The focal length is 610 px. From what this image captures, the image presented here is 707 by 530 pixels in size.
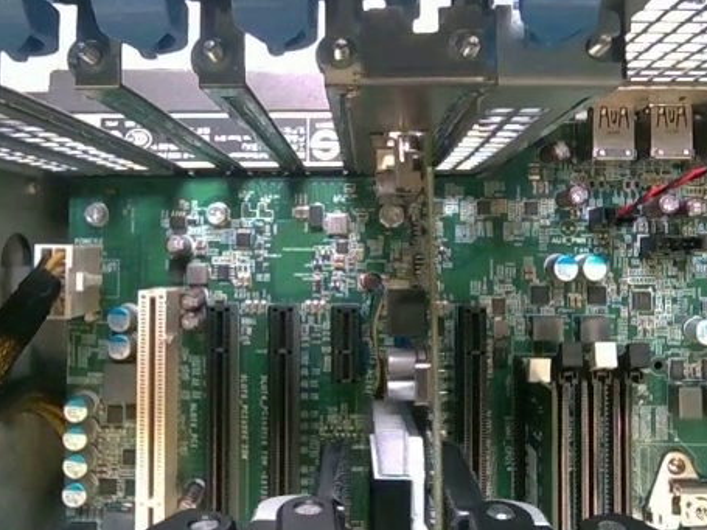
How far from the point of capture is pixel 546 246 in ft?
0.675

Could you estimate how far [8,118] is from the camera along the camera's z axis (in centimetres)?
11.7

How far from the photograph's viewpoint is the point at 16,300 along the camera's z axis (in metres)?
0.152

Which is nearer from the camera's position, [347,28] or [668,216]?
[347,28]

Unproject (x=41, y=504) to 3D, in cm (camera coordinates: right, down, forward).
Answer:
(-10.5, 8.0, 20.6)

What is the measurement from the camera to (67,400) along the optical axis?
20.9 cm

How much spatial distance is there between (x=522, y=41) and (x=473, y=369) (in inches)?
5.00

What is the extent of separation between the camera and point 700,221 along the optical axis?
20.4 centimetres

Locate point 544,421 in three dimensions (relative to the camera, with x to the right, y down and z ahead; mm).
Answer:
(56, 46, 183)

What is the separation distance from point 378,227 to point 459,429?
0.072 metres

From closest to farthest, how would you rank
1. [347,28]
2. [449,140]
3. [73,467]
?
[347,28] < [449,140] < [73,467]

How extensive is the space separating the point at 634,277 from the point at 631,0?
0.118 metres

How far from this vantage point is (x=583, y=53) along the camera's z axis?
95mm

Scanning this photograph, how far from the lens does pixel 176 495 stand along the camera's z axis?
0.670 ft

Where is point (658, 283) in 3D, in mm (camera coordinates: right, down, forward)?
(102, 6, 206)

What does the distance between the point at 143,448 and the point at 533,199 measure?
0.494 ft

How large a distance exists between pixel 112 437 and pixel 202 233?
7.5 centimetres

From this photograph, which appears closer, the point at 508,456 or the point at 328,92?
the point at 328,92

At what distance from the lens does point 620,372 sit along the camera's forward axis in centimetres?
19.5

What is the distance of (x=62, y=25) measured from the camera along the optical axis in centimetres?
9.6

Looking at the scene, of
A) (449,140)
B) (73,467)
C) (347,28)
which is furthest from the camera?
(73,467)

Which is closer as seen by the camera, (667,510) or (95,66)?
(95,66)
